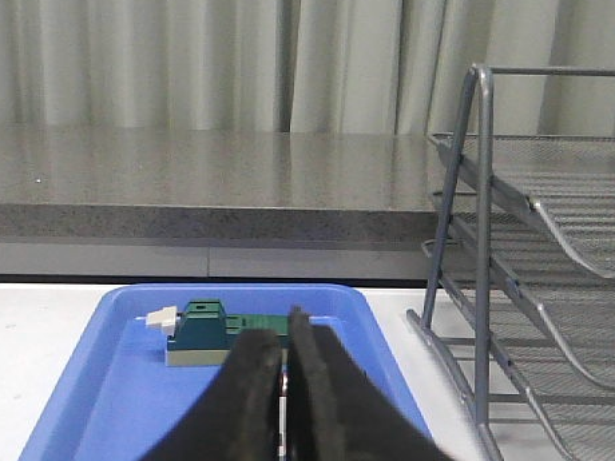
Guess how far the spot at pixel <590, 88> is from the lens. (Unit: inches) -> 52.2 in
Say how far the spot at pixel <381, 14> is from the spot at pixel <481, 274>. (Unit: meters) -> 0.864 m
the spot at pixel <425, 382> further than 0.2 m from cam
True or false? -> True
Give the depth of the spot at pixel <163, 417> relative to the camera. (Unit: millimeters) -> 497 mm
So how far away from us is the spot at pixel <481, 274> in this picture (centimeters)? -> 48.3 cm
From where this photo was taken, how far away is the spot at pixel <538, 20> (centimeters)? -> 125.4 cm
